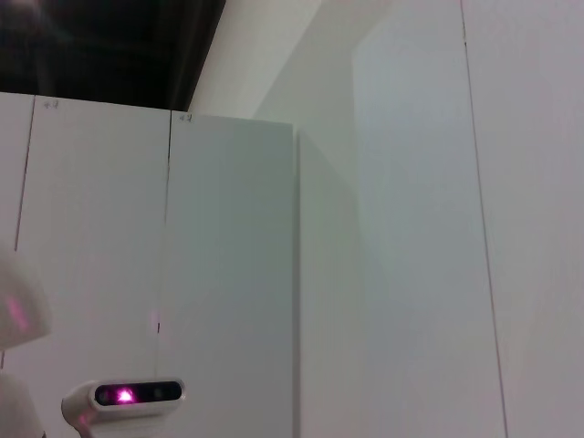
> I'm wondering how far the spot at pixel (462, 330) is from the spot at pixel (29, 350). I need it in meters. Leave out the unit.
1.11
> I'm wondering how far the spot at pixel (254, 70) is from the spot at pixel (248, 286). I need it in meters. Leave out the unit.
1.06
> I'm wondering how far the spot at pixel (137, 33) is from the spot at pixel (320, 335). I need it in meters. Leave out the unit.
3.28
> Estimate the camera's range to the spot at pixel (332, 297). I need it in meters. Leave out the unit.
1.37
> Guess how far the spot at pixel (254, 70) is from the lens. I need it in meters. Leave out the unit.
2.27
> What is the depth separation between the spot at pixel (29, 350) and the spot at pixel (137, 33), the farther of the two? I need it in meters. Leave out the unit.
2.56
